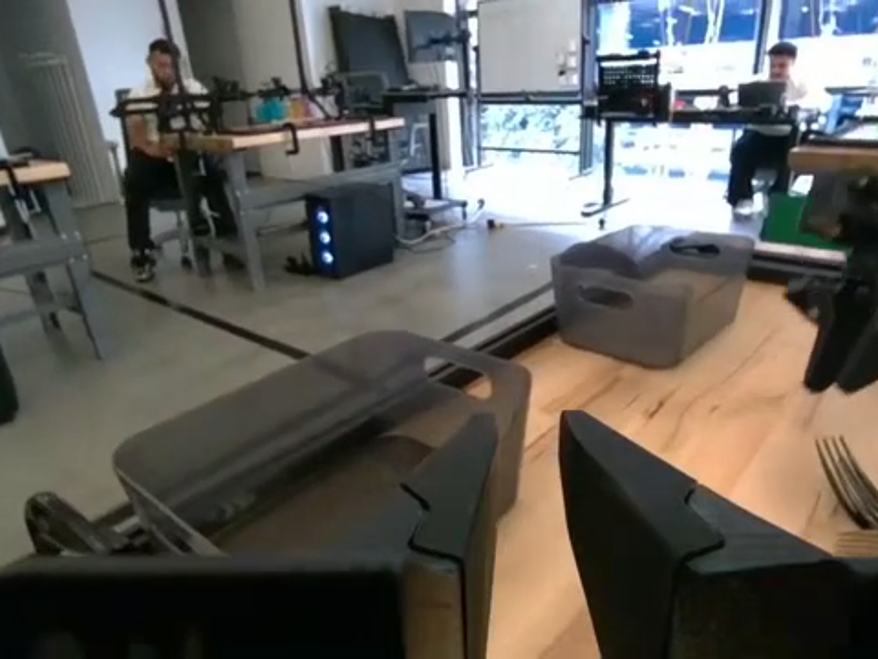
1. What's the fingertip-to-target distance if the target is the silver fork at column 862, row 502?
I estimate 13.0 in.
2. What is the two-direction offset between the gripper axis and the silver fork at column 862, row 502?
Go 8.6 in to the right and 6.1 in down.
